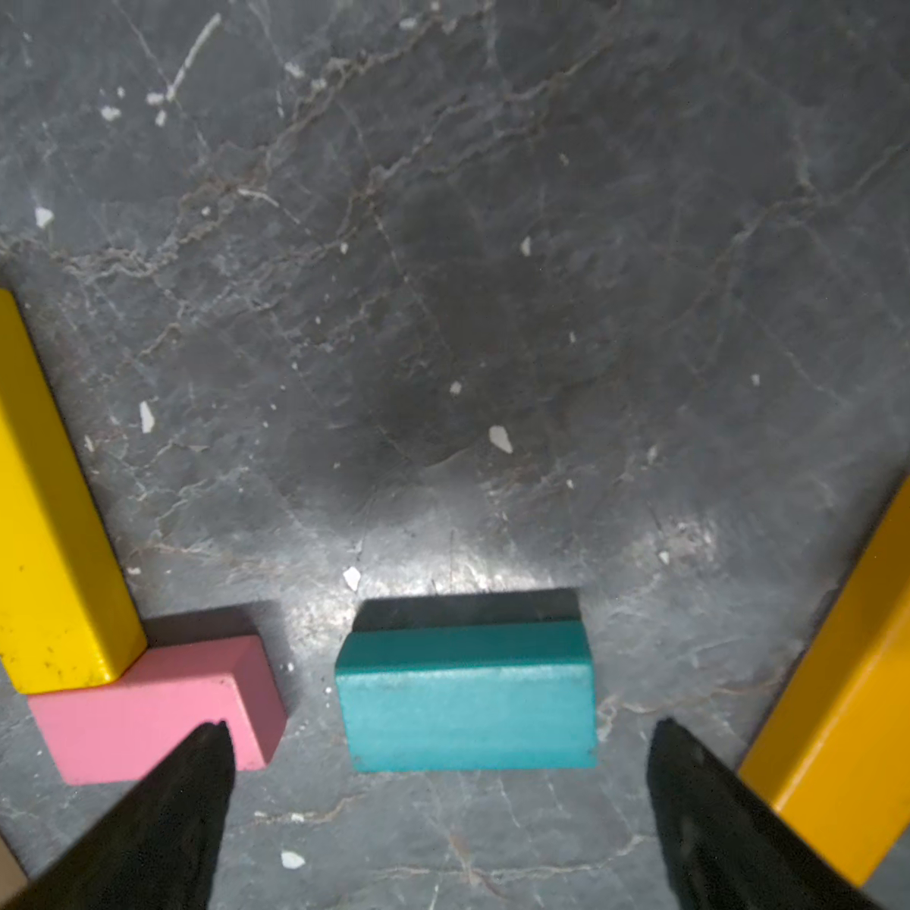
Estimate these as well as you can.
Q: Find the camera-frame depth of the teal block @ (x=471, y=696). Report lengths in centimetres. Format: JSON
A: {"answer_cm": 11.9}
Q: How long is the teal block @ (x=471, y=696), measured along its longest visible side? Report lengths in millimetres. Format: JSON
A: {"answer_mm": 60}
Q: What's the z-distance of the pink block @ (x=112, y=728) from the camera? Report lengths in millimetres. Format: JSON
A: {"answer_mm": 133}
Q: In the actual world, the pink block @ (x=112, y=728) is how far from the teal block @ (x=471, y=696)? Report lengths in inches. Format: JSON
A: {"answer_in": 3.7}
